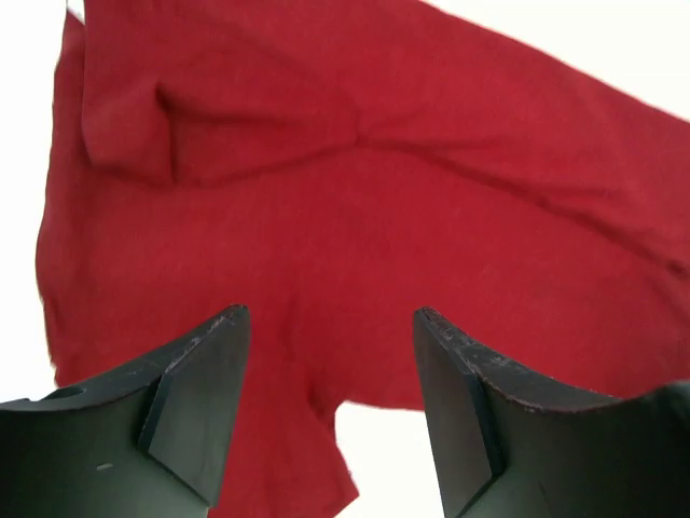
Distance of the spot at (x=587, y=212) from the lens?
394 millimeters
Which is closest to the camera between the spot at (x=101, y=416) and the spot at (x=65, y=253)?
the spot at (x=101, y=416)
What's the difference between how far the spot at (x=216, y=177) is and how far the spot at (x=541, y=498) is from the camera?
241 millimeters
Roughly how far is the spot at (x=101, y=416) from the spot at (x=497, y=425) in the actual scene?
73 millimeters
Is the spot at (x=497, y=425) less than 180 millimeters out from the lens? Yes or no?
yes
